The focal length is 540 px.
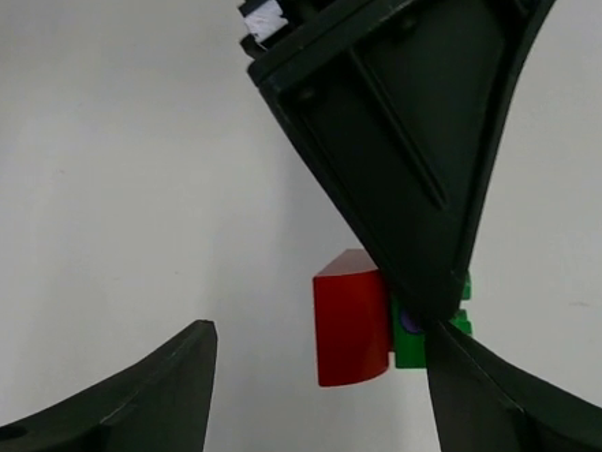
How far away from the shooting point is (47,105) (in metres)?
0.44

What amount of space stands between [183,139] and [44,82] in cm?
13.0

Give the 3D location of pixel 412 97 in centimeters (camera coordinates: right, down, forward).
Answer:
(2.8, -3.2, 13.5)

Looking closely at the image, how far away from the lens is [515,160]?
0.42 metres

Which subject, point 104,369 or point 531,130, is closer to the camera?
point 104,369

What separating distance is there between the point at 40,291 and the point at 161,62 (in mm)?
212

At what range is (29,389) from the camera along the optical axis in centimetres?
34.1

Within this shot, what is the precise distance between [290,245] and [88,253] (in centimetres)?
14.2

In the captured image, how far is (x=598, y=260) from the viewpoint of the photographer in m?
0.38

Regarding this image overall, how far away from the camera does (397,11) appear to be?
0.12 m

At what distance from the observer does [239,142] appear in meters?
0.43

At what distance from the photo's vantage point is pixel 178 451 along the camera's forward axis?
0.369 feet

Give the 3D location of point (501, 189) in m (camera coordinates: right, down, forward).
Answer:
(0.154, -0.028, 0.407)

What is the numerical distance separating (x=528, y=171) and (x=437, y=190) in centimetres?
31.2

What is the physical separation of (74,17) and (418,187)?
0.45 m

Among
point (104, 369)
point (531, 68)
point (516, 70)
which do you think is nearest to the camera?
point (516, 70)

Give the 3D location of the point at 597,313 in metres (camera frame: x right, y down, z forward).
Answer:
(0.208, 0.061, 0.361)

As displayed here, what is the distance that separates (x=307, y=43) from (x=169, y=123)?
0.33 m

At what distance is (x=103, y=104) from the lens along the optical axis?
17.43 inches

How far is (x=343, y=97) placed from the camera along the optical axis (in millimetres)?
137

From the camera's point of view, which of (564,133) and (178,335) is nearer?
(178,335)

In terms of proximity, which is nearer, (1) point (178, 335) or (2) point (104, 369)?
(1) point (178, 335)

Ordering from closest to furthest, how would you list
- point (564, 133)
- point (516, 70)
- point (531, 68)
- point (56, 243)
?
1. point (516, 70)
2. point (56, 243)
3. point (564, 133)
4. point (531, 68)
